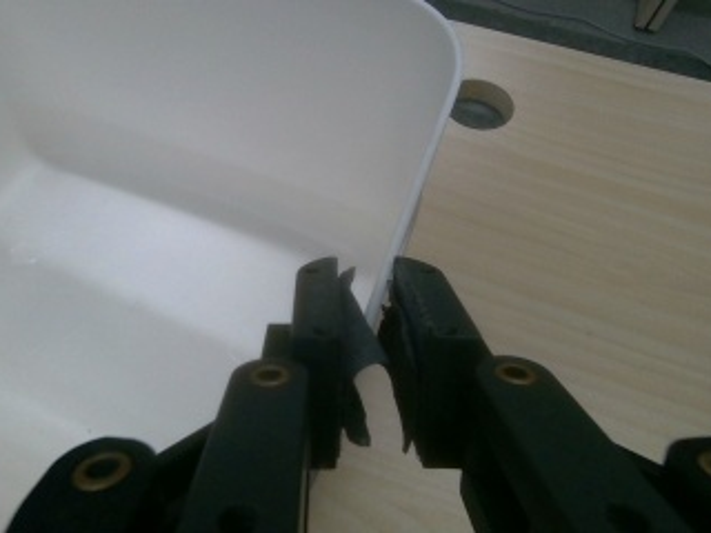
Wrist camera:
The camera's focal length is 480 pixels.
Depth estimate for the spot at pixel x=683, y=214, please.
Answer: 30.8 centimetres
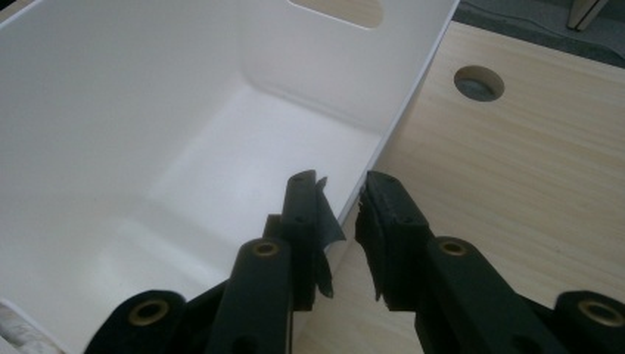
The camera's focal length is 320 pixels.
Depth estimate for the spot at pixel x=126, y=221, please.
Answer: 25.5 centimetres
